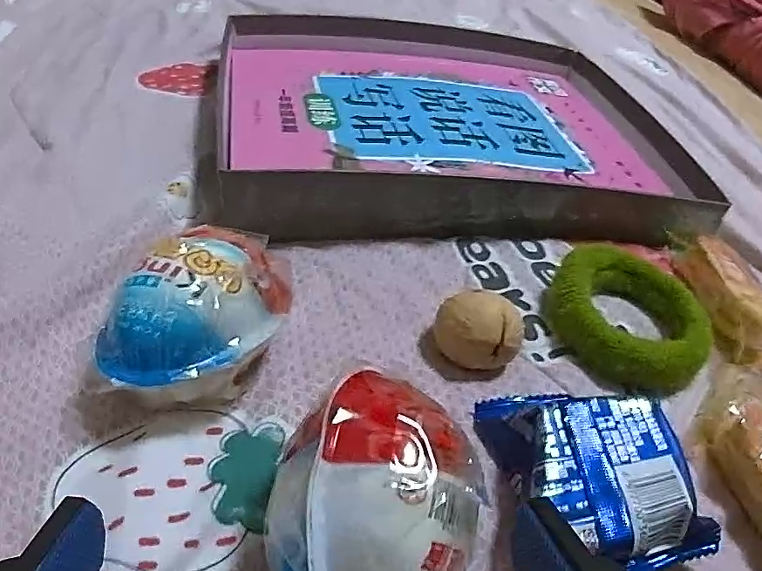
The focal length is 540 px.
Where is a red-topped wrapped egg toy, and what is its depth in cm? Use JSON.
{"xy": [375, 515], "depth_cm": 11.0}
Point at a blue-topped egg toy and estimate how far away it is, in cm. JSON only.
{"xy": [189, 315], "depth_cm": 14.8}
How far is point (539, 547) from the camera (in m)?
0.098
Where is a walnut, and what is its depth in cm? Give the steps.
Location: (477, 332)
Edge pixels: (471, 372), (481, 290)
Span in the image = sqrt((481 - 471)**2 + (372 - 290)**2) = 83 px
Physical span ~ 3.0 cm
Distance = focal length * physical span / span in the image = 540 * 3.0 / 83 = 19.5 cm
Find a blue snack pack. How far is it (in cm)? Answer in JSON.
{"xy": [603, 480], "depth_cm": 13.9}
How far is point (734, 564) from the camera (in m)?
0.134
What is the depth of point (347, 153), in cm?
28.3
